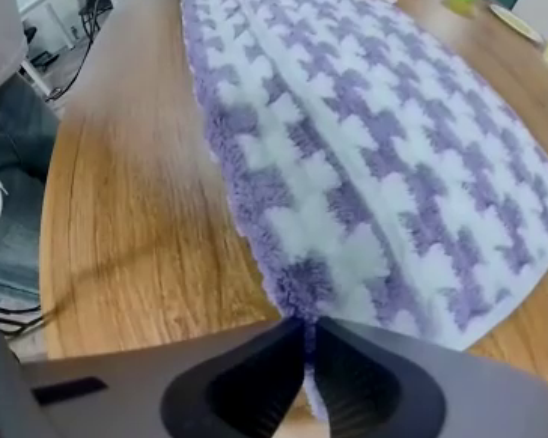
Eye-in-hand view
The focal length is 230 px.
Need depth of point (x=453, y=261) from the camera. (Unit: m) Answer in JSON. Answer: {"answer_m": 0.113}
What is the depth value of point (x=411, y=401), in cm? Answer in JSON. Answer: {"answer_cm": 4.3}
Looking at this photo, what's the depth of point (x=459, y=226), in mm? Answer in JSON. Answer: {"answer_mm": 117}
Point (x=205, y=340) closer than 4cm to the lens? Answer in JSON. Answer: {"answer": false}
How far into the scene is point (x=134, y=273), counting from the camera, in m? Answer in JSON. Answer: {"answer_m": 0.135}
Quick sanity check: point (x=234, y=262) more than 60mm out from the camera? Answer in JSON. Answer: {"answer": true}
